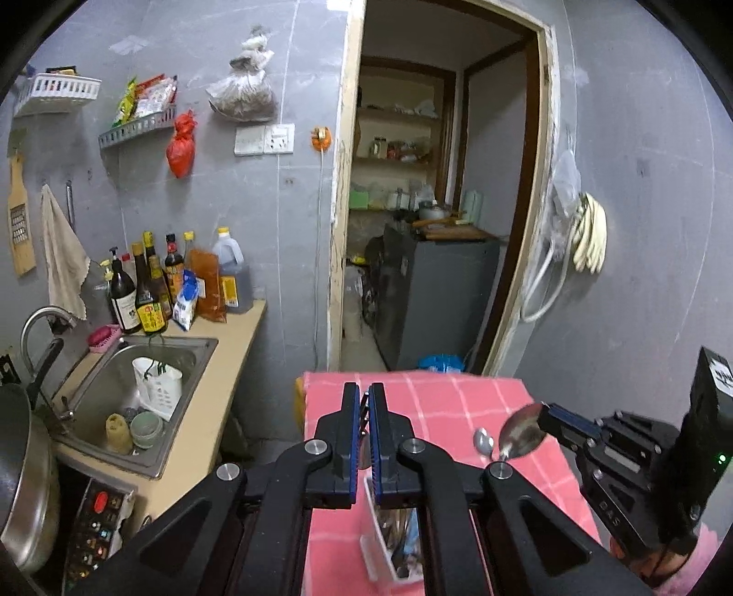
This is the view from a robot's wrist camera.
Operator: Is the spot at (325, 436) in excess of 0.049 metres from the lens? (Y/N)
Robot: Y
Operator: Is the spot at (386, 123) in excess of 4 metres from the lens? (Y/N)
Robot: N
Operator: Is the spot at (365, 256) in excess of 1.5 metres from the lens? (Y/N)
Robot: Y
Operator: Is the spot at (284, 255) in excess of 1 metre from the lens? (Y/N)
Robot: N
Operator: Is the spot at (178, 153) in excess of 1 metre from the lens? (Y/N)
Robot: N
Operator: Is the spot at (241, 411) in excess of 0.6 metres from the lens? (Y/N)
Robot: Y
